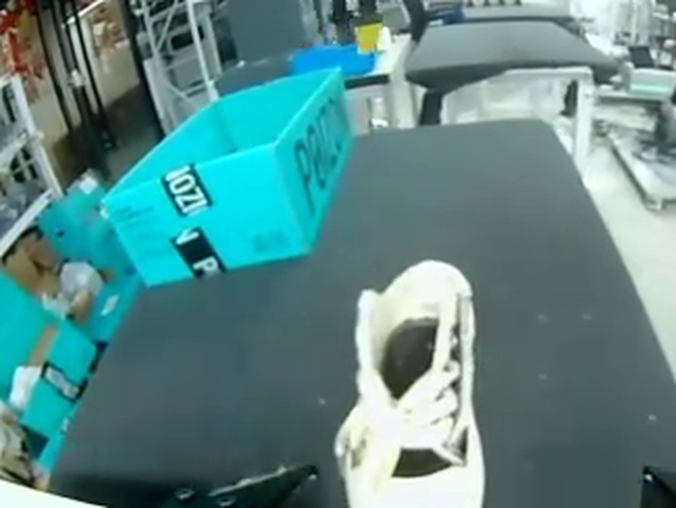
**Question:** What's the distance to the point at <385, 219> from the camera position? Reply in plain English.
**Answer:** From where the picture was taken, the point at <385, 219> is about 59.2cm away.

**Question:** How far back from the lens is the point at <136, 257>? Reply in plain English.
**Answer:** The point at <136, 257> lies at roughly 60.0cm from the camera.

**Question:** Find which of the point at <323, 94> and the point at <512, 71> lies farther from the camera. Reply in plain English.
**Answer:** From the camera's viewpoint, the farther of the point at <323, 94> and the point at <512, 71> is the point at <512, 71>.

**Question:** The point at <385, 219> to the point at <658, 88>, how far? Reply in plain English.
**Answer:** Straight-line distance, the point at <385, 219> to the point at <658, 88>: 303.4cm.

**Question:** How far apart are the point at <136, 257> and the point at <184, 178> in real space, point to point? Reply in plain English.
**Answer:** The segment joining the point at <136, 257> and the point at <184, 178> has a length of 16.0cm.

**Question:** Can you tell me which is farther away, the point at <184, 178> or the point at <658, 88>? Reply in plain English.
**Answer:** Between the point at <184, 178> and the point at <658, 88>, the one lying at greater depth is the point at <658, 88>.

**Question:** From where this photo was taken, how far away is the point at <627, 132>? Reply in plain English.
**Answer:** The point at <627, 132> has a depth from the camera of 215.6cm.

